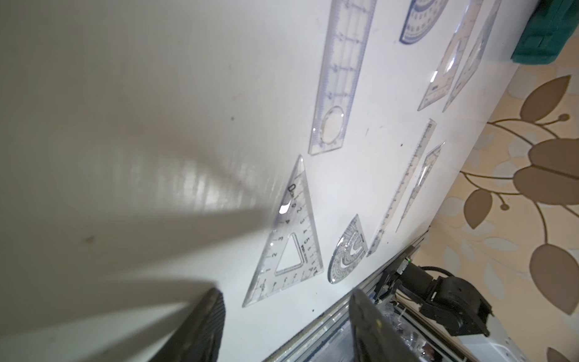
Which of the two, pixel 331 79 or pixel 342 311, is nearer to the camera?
pixel 331 79

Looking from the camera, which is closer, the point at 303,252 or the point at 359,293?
the point at 359,293

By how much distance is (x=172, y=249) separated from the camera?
0.071 metres

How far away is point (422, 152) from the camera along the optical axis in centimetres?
23.5

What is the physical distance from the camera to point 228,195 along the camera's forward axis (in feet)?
0.256

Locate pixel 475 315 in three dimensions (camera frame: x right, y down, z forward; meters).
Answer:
(0.315, 0.214, 0.357)

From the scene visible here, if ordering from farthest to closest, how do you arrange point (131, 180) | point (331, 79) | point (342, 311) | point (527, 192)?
point (527, 192)
point (342, 311)
point (331, 79)
point (131, 180)

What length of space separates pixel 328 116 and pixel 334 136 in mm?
13

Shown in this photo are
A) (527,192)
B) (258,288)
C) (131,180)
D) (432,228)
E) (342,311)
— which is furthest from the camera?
(432,228)

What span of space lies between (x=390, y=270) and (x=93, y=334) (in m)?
0.435

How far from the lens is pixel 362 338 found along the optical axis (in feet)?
0.263

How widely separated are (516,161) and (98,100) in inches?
32.81

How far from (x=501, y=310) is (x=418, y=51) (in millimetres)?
796

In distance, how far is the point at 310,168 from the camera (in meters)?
0.105

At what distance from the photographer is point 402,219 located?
311 millimetres

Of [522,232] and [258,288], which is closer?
[258,288]

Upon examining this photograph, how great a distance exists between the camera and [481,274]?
0.612 m

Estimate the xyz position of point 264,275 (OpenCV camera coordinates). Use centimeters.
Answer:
(-1.4, 5.0, 11.7)

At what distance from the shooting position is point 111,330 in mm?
68

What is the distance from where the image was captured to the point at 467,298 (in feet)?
1.212

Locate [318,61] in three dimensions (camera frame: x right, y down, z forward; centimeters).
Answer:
(1.1, -4.2, 7.9)

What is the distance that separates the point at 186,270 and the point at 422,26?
0.170m

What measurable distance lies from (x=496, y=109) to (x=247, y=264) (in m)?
0.804
